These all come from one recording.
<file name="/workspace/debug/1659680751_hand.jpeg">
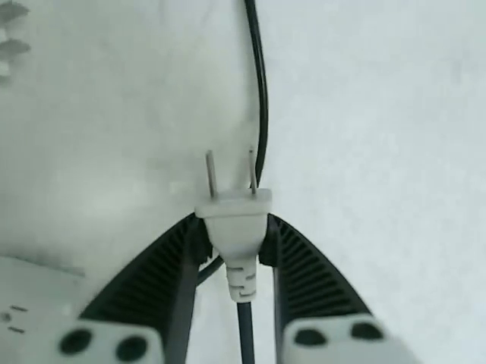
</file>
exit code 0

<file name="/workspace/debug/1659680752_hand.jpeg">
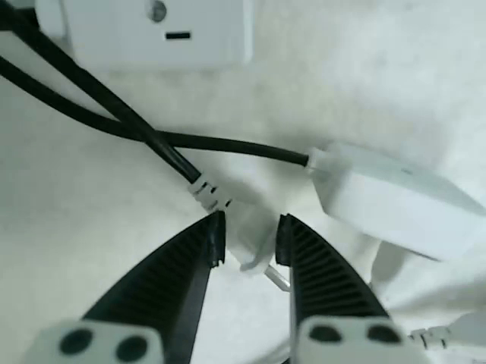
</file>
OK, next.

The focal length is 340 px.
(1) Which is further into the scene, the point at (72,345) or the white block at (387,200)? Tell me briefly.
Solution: The white block at (387,200) is the farther one.
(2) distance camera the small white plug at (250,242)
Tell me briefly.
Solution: 11.8 cm or so.
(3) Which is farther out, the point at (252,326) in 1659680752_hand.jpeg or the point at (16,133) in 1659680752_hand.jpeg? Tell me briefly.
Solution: The point at (252,326) in 1659680752_hand.jpeg, I'd say.
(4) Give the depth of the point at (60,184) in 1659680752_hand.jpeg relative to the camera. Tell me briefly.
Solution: It's 12.5 cm away.
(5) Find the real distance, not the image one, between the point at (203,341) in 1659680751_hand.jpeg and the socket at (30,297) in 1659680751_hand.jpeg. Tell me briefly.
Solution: They're about 8.1 cm apart.
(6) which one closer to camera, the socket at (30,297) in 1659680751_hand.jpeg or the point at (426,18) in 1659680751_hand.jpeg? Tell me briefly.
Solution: The point at (426,18) in 1659680751_hand.jpeg sits closer.
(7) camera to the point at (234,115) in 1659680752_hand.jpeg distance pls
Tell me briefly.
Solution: Around 11.9 cm.
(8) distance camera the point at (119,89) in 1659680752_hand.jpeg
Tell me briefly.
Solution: Approximately 11.4 cm.
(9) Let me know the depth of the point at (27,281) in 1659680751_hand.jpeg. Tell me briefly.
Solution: Around 15.2 cm.
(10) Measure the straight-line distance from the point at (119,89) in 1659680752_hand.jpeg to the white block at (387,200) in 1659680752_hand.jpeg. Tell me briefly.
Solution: Around 9.1 cm, point to point.
